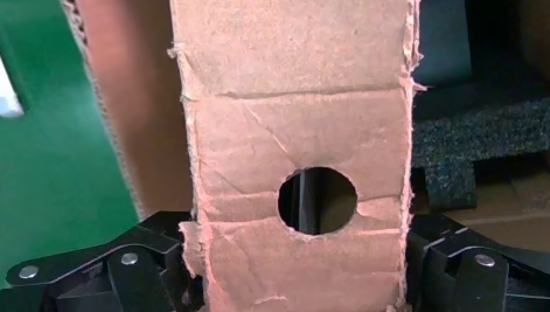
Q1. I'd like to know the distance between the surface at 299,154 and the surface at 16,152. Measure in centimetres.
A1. 156.9

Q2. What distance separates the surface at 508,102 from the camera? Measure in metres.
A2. 0.390

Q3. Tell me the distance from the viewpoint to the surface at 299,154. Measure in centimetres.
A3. 11.9

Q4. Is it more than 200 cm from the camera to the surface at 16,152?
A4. no

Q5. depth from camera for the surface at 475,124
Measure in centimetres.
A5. 38.7

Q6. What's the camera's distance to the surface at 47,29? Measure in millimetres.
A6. 1315

